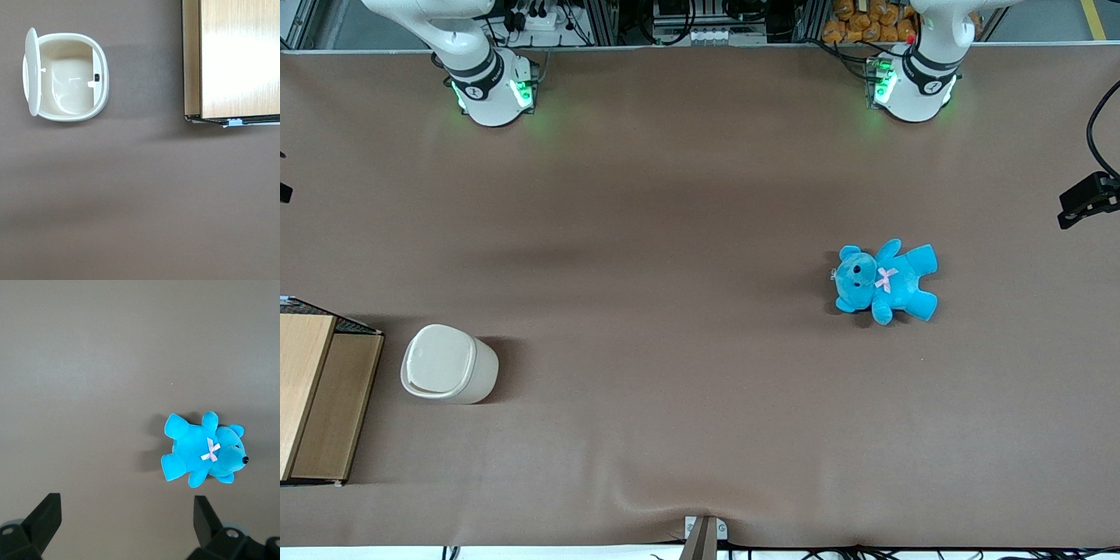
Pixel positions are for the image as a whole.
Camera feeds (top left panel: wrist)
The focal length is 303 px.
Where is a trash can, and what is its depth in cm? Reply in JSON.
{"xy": [66, 75], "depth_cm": 58.9}
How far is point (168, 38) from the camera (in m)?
0.571
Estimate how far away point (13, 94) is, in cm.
60.5
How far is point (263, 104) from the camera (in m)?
0.435
